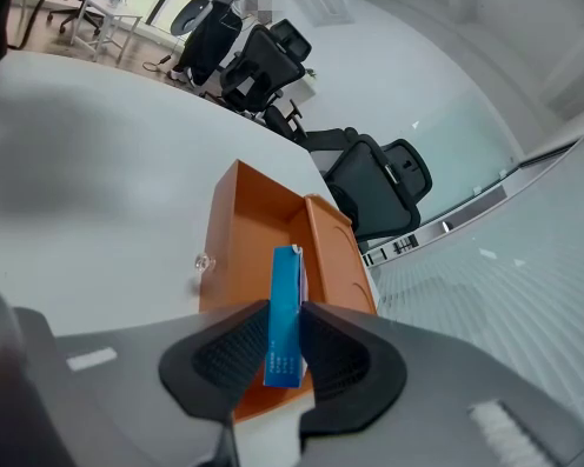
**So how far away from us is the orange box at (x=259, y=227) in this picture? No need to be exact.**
roughly 260 mm

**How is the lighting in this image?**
Bright and even

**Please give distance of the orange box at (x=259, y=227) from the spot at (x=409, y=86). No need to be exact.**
roughly 2274 mm

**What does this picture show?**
A gripper holds a slim blue item over an open orange box on a white table in an office-like room.

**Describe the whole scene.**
The view is wide and tilted, looking along a white table past the two dark fingers of a gripper with a blue object between them. An open orange box sits on the table just beyond. Black office chairs stand around the table, with pale walls and glass-like panels behind them.

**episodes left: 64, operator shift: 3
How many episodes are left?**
There are 64 episodes left.

